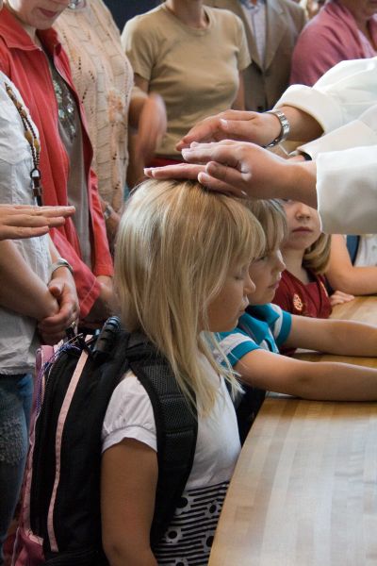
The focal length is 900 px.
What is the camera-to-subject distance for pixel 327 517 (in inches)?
48.4

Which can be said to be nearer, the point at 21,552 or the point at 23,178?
the point at 21,552

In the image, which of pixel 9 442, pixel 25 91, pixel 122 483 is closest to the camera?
pixel 122 483

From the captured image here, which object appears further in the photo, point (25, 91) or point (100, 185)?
point (100, 185)

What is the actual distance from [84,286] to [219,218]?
700 mm

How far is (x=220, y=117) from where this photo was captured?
1756 millimetres

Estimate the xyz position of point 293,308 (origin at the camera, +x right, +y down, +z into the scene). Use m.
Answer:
(0.28, 0.07, 2.38)

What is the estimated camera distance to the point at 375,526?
3.93 feet

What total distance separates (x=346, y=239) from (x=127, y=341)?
5.31 ft

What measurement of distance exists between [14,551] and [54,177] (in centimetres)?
90

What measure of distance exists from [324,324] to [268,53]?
74.5 inches

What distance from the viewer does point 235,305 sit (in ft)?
5.22

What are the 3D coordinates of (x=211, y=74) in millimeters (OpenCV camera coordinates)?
(81, -732, 3172)

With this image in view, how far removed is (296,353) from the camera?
2.07 m

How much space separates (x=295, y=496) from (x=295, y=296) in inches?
44.4

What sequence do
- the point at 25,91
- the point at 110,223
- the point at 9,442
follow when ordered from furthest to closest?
the point at 110,223 → the point at 25,91 → the point at 9,442

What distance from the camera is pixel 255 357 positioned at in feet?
5.70

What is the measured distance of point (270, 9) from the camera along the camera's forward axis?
144 inches

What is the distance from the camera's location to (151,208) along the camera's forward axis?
5.09 ft

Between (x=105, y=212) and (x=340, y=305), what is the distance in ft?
2.41

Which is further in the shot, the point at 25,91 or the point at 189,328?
the point at 25,91

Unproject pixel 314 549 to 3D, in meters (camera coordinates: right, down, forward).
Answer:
(0.16, 0.34, 1.15)

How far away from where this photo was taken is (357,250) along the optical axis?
3.11 m
